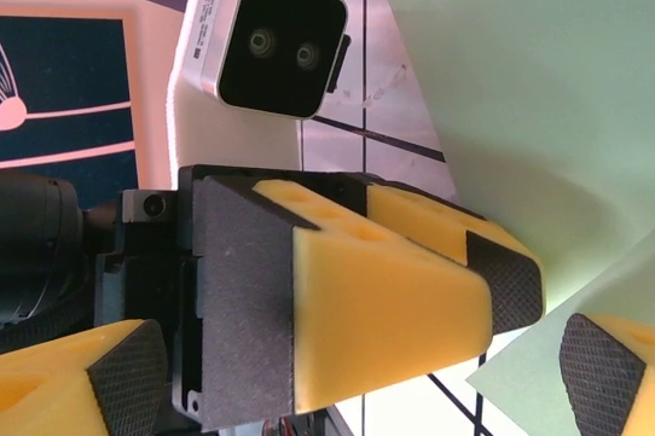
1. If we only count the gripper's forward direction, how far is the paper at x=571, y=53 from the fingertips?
approx. 62 millimetres
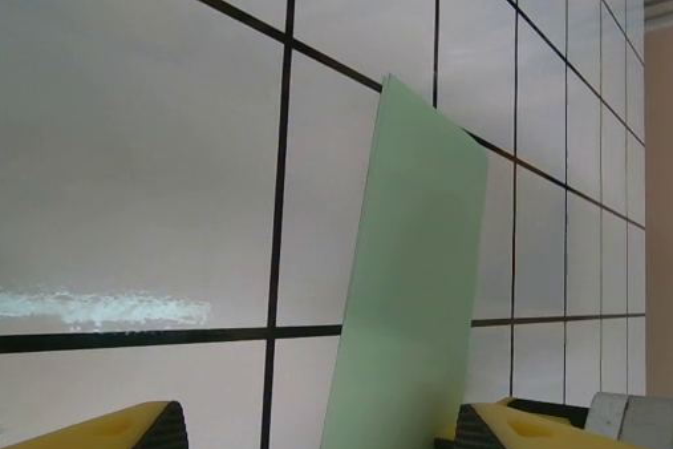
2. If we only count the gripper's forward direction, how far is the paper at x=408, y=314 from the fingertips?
approx. 125 millimetres
